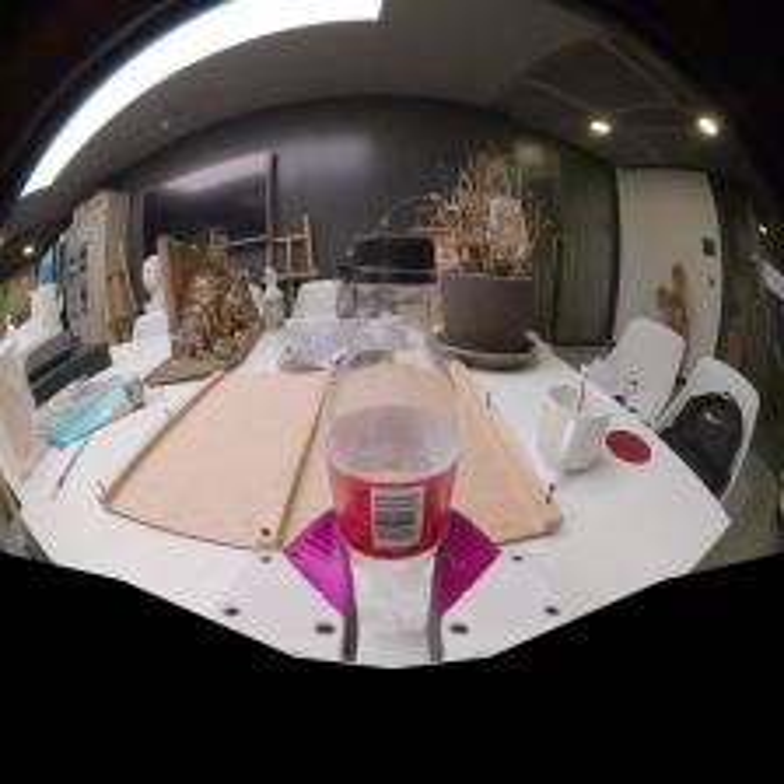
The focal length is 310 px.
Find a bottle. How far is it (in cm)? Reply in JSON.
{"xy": [390, 425], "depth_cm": 8.6}
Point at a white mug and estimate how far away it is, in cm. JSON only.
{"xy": [568, 439], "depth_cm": 28.6}
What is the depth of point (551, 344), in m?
3.300
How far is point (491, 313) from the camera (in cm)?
60.5
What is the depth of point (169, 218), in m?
1.926
